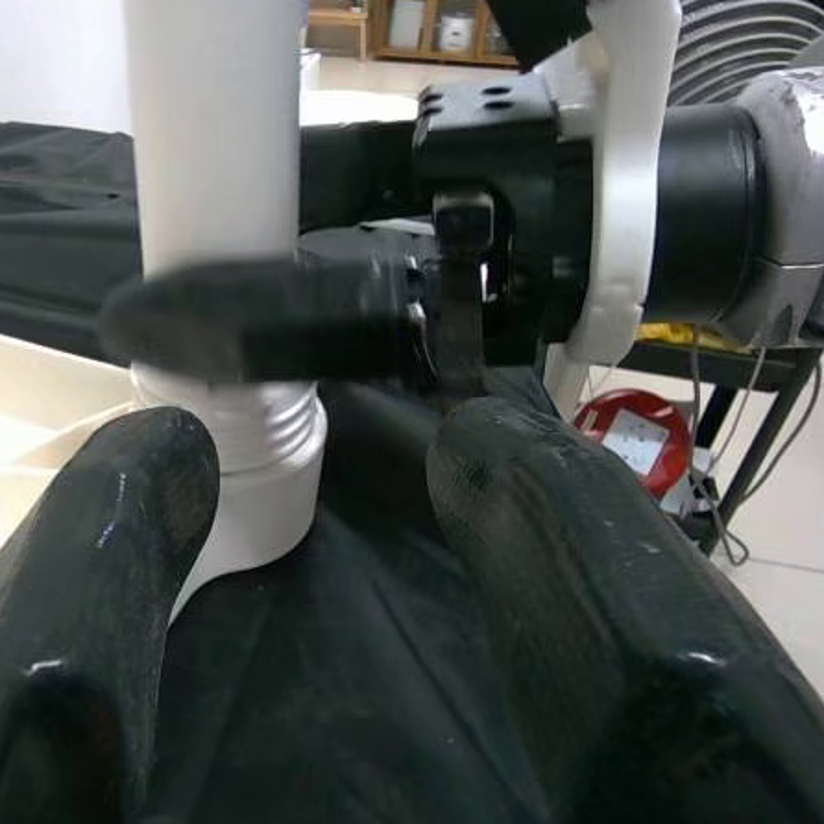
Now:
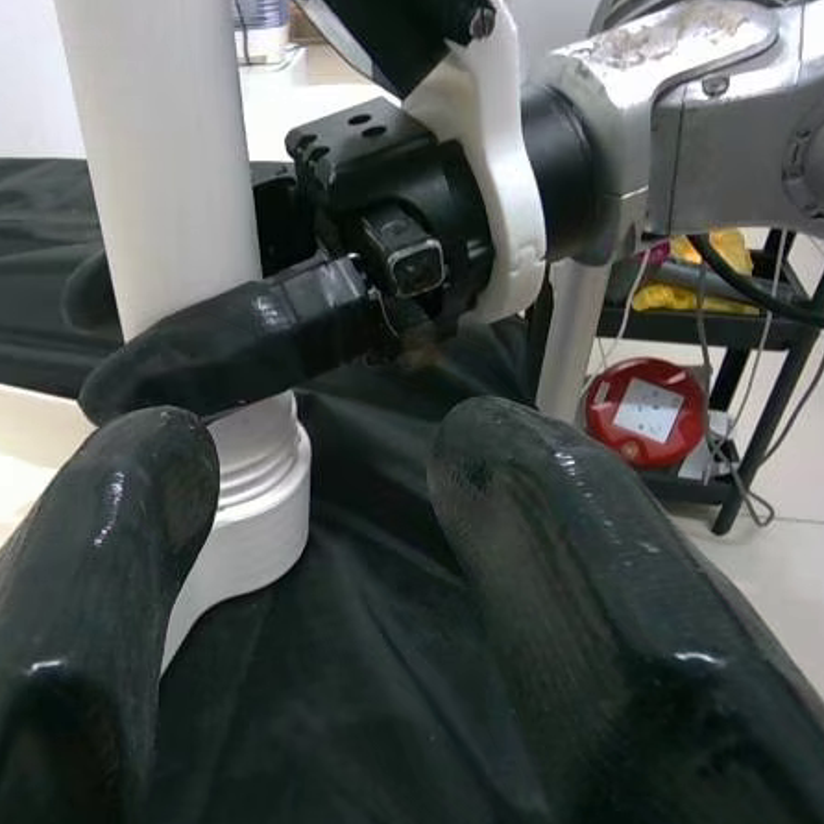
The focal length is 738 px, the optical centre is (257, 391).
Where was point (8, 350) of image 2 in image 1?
[8, 309]
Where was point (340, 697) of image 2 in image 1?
[351, 689]
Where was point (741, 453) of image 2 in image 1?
[722, 491]
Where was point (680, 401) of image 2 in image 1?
[666, 435]
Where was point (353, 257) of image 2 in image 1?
moved
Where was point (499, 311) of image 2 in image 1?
moved
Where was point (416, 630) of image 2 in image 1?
[431, 626]
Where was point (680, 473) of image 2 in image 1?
[661, 507]
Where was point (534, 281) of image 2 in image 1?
moved
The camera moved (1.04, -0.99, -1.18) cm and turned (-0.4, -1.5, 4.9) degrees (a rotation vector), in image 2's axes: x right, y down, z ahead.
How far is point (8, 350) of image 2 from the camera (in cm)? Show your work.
Match in image 1: (8, 309)
Lens distortion: small
With the camera's turn undone = (8, 309) rotated by (0.4, 1.5, -4.9) degrees = (23, 325)
Disparity in y = 325 - 350 = -25 px
Pixels from centre = 325 - 391 = -66 px
Depth = (focal length * move down - pixels from centre * move ahead) / disparity = (738 * (-0.99) - (-66) * (-1.18)) / (-25) = (-730.62 - 77.88) / (-25) = -808.5 / (-25) = 32.3 cm
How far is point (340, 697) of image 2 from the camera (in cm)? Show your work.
Match in image 1: (351, 689)
Lens distortion: small
With the camera's turn undone = (351, 689) rotated by (0.4, 1.5, -4.9) degrees = (395, 674)
Disparity in x = 395 - 340 = 55 px
Pixels from centre = 395 - 257 = 138 px
Depth = (focal length * move right - pixels from centre * move ahead) / disparity = (738 * 1.04 - 138 * (-1.18)) / 55 = (767.52 - (-162.84)) / 55 = 930.36 / 55 = 16.9 cm
